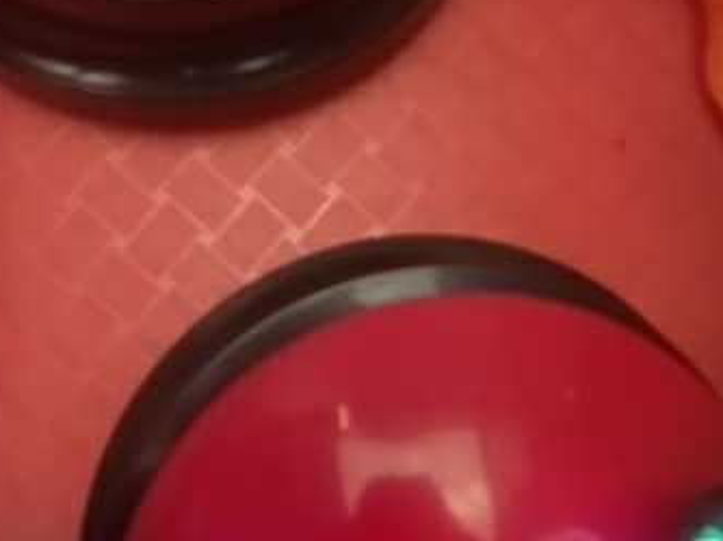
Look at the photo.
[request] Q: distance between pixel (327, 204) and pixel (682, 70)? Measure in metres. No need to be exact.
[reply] 0.06 metres
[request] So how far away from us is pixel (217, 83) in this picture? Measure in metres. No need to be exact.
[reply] 0.09 metres
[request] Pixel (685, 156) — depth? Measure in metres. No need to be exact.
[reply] 0.11 metres
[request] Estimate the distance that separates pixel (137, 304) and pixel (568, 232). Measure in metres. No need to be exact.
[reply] 0.06 metres
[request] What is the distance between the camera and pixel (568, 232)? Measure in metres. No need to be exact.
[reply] 0.10 metres
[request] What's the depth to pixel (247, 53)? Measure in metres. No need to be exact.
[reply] 0.09 metres
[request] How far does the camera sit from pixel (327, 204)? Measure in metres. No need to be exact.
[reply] 0.10 metres
